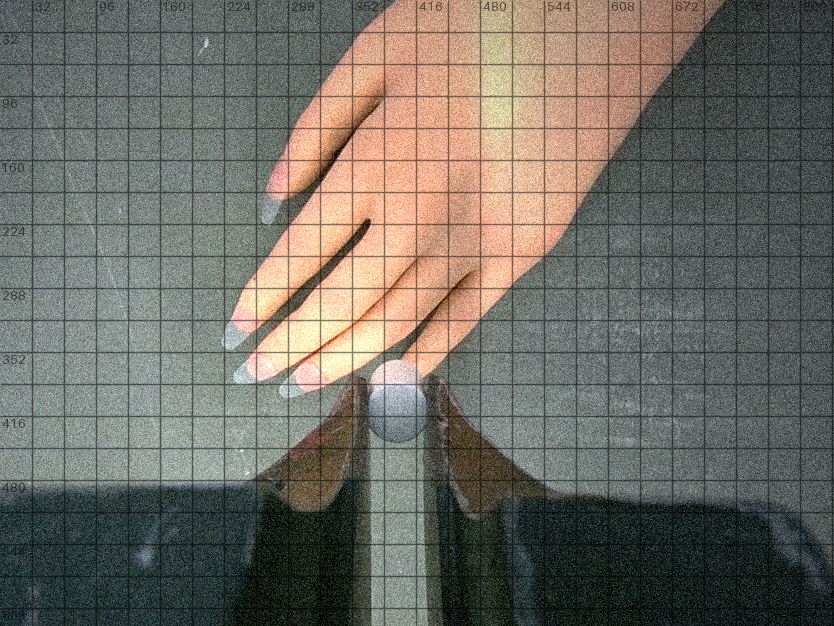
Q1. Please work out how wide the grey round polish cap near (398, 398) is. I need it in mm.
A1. 14 millimeters

